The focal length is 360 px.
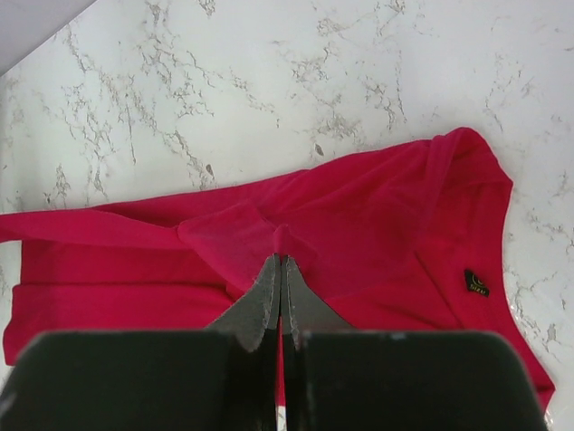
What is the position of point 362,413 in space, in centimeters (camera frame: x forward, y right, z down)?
(3.0, 0.6, 1.7)

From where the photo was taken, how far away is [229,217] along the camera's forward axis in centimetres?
35.4

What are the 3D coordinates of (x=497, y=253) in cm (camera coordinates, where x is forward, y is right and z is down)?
(25.7, 15.4, 2.8)

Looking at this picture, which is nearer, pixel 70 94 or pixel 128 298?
pixel 128 298

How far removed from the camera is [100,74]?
49.3cm

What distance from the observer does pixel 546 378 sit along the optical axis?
0.238 meters

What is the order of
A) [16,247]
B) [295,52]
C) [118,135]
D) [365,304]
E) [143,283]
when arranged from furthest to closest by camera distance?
[16,247] → [118,135] → [143,283] → [295,52] → [365,304]

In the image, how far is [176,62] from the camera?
428 millimetres

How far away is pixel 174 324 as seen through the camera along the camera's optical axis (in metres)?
0.380

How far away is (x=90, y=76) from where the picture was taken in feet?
1.643

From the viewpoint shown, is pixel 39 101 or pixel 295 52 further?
pixel 39 101

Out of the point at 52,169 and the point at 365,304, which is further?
the point at 52,169

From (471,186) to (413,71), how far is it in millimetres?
112

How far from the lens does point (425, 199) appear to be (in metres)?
0.269

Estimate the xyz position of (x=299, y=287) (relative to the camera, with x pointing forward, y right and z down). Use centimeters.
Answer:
(10.8, 0.4, 2.2)

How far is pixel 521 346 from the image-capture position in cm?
24.6

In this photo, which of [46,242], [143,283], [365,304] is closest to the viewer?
[365,304]

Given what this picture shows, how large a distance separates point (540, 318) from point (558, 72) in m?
0.177

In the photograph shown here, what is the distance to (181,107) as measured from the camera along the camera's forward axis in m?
0.417

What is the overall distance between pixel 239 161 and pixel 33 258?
377mm

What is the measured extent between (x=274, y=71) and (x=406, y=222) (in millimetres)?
205

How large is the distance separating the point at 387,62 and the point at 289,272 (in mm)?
258

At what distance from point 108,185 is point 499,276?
0.448m
